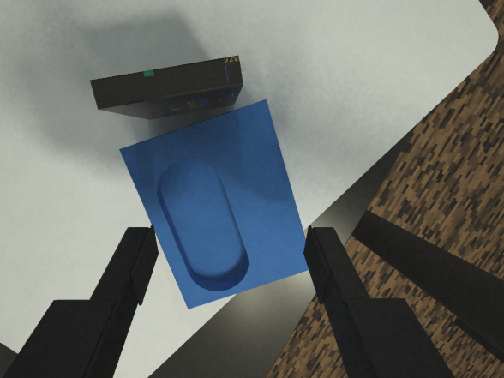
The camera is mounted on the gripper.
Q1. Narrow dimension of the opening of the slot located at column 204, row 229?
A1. Roughly 42 mm

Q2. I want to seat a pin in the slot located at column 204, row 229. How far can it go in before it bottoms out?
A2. Roughly 12 mm

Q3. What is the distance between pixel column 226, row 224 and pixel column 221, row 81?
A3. Roughly 102 mm

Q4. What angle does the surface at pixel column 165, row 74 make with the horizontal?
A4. Roughly 1°

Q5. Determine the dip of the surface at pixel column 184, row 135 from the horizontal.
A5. Roughly 0°

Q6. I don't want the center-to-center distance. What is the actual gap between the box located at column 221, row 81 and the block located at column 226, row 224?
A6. Roughly 6 mm

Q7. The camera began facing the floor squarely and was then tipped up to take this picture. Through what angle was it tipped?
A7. Roughly 13°

